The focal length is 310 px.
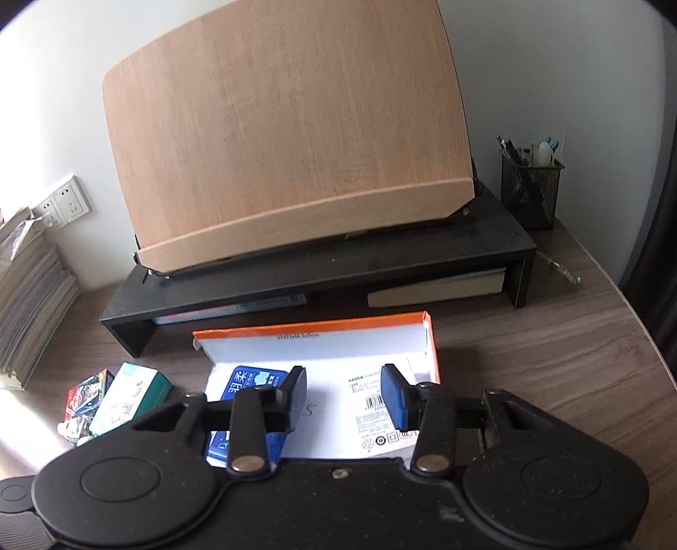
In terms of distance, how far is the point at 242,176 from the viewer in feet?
0.95

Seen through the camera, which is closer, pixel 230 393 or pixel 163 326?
pixel 230 393

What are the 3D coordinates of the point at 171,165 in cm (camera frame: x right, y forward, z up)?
(-18.2, 28.5, 14.1)

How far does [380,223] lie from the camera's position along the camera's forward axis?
0.951 ft

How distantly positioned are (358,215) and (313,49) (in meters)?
0.17

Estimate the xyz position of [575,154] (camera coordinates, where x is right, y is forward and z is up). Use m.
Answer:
(0.376, 0.363, 0.229)

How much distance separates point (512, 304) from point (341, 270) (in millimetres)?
180

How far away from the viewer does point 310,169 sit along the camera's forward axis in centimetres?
28.3

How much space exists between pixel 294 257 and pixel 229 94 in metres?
0.18

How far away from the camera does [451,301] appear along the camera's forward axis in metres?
0.32

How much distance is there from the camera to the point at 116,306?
1.063 feet

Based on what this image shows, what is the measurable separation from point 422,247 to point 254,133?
192 millimetres

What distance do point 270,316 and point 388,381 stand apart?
26.6 cm

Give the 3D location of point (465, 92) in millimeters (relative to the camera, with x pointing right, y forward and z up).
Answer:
(165, 330, 269)

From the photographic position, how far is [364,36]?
8.54 inches

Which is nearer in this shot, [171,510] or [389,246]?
[171,510]

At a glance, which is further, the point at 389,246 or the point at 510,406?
the point at 389,246

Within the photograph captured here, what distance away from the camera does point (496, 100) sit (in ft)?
1.09

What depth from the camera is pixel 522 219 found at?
14.66 inches

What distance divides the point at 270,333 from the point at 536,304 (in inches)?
10.57

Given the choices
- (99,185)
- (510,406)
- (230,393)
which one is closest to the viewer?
(510,406)

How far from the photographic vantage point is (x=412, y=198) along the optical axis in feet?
0.91

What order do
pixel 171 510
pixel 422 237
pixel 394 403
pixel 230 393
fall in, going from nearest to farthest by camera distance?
pixel 171 510
pixel 394 403
pixel 230 393
pixel 422 237
